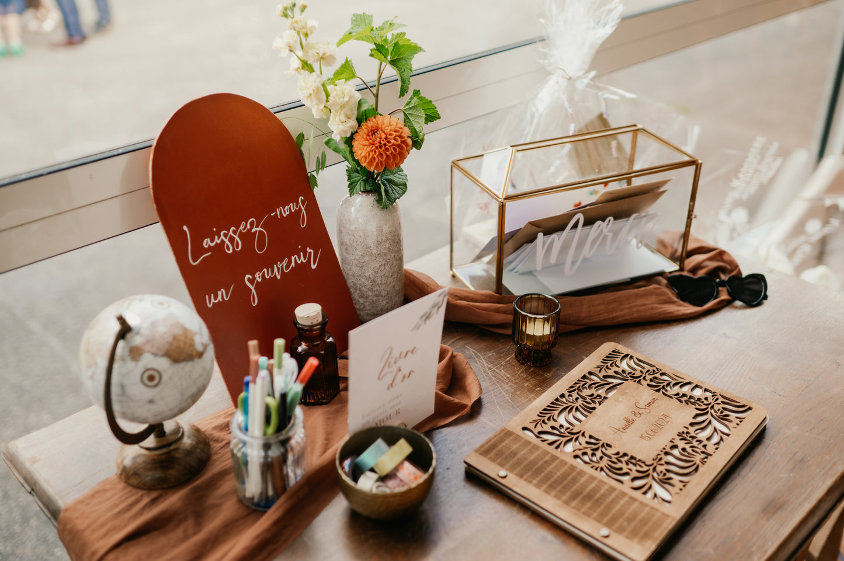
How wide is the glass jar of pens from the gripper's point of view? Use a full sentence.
To grasp the glass jar of pens, the gripper must open about 6.9 centimeters.

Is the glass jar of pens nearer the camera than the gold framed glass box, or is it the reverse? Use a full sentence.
Checking the glass jar of pens against the gold framed glass box, the one with less depth is the glass jar of pens.

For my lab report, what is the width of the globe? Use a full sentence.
The physical width of the globe comes out to 12.1 centimeters.

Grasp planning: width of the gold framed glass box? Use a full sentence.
The gold framed glass box is approximately 20.9 centimeters in width.

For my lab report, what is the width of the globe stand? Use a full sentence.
Edge to edge, the globe stand spans 8.1 centimeters.

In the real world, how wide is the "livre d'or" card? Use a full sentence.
The width across the "livre d'or" card works out to 9.4 centimeters.

